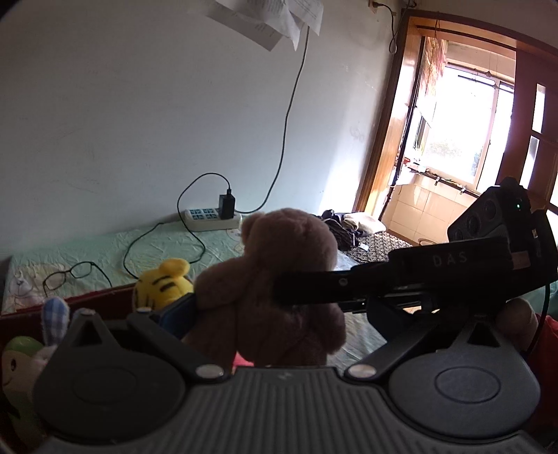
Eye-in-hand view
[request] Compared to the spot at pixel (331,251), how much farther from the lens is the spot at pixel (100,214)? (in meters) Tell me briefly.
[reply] It's 0.394 meters farther away.
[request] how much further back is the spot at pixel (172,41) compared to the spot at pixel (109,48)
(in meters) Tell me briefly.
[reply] The gap is 0.103 meters.
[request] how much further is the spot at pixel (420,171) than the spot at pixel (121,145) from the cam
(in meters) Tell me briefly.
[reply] My estimate is 1.617 meters.
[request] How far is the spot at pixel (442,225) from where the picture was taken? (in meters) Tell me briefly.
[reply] The spot at pixel (442,225) sits about 2.313 meters away.
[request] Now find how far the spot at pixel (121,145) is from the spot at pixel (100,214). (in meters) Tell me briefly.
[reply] They're about 0.183 meters apart.
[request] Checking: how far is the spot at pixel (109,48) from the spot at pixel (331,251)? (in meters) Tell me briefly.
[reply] About 0.644 meters.
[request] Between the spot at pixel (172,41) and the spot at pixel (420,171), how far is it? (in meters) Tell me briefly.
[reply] Roughly 2.256 meters.
